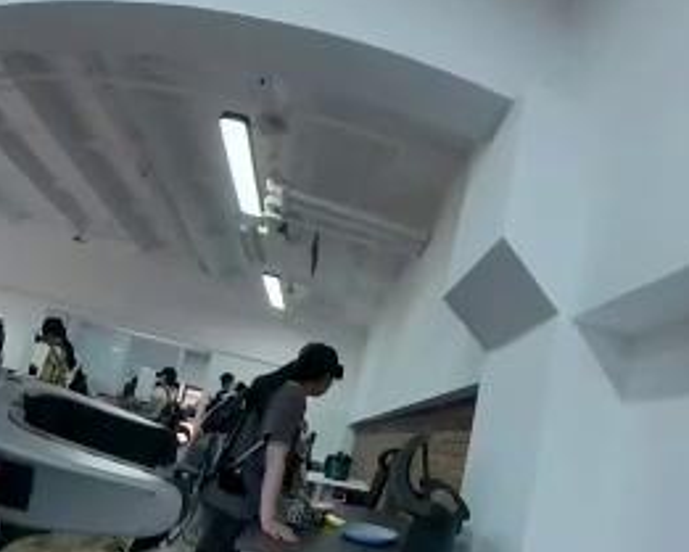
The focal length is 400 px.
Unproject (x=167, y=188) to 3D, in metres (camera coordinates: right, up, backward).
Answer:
(-1.917, 0.989, -4.521)

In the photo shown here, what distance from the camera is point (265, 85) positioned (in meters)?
2.499

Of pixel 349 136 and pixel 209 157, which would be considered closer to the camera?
pixel 349 136

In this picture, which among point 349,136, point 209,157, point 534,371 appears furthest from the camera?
point 209,157

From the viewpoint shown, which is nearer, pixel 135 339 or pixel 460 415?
pixel 460 415

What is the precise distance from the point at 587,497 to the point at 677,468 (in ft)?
0.660

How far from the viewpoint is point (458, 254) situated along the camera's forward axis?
3.848 feet

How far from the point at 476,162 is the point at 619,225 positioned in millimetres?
705

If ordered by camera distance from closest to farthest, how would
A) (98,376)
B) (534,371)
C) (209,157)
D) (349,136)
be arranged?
(534,371) → (349,136) → (209,157) → (98,376)

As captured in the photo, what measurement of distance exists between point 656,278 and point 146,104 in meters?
3.839

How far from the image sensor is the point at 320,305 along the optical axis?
194.39 inches

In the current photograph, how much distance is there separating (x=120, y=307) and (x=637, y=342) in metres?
5.461

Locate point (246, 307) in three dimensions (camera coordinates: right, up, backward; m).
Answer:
(-1.175, -0.353, -4.949)

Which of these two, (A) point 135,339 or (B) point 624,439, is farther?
(A) point 135,339

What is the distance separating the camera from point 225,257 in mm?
5130

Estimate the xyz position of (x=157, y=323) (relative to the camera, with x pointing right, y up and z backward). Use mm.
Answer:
(-2287, -484, -4888)

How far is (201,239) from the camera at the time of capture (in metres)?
5.156

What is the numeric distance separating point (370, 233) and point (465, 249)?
2.406 m

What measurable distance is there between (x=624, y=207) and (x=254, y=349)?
4.592 metres

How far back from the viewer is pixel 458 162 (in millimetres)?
2877

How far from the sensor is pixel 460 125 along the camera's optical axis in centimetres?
126.0

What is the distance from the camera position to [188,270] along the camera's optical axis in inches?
200.54

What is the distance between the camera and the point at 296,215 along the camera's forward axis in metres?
3.540
